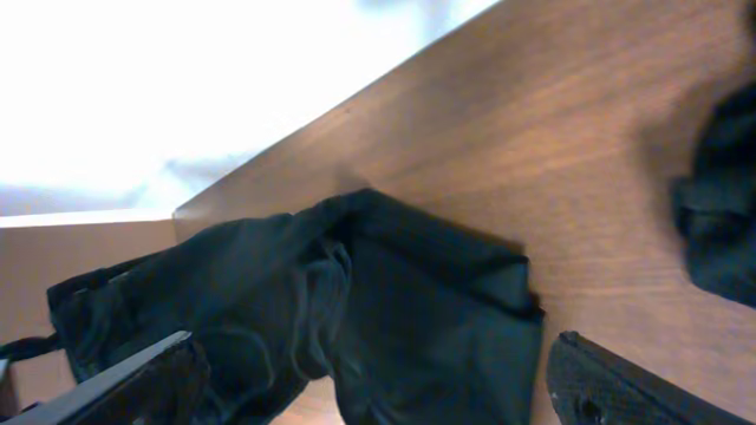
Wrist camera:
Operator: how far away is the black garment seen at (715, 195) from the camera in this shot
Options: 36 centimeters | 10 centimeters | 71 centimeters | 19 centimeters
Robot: 19 centimeters
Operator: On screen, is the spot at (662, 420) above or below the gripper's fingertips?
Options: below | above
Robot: below
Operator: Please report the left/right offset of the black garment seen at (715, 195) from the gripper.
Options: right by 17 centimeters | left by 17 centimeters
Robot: right by 17 centimeters
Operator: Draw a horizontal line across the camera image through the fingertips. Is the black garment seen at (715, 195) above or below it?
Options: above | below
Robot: above
